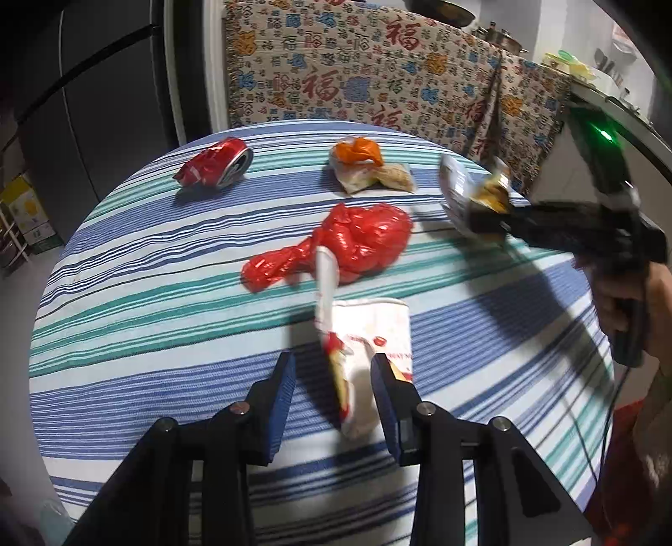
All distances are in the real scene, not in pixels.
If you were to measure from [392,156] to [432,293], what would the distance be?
0.254 meters

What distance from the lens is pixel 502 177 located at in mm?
178

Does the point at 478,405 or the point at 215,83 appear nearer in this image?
the point at 478,405

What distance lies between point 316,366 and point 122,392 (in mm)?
134

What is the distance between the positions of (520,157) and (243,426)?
3.529ft

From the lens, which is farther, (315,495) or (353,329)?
(353,329)

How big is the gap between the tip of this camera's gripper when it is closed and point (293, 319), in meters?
0.044

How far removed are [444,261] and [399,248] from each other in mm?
52

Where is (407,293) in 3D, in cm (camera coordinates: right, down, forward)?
(5.5, 0.3, 18.4)

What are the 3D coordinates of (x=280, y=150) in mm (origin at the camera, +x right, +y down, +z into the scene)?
(-73, -197, 319)

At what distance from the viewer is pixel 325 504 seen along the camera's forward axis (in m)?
0.098

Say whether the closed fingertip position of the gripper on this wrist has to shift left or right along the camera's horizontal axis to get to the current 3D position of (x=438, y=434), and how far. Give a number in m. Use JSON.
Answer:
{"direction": "right", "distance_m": 0.032}

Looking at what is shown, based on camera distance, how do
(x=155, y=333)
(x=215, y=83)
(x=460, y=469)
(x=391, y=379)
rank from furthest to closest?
(x=215, y=83) → (x=155, y=333) → (x=391, y=379) → (x=460, y=469)

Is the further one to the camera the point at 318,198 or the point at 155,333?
the point at 318,198

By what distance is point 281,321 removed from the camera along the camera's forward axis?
16.2 cm

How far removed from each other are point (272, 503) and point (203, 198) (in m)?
0.271

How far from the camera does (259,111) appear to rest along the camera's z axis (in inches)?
27.27

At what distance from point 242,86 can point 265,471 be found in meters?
0.938

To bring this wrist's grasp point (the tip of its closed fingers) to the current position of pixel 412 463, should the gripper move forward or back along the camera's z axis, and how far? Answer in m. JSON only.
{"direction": "back", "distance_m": 0.067}

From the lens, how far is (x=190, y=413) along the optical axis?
0.120 metres

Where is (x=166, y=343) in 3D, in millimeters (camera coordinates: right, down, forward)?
(-110, 35, 143)

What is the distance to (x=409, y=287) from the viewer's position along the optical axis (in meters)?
0.188

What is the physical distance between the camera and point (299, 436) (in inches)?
4.77

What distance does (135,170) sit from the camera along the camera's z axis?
69.5cm

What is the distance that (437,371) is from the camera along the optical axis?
15.0cm

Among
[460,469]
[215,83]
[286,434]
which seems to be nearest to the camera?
[460,469]

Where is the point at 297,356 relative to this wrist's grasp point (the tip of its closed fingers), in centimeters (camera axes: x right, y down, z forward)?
(-2.1, 0.5, 1.9)
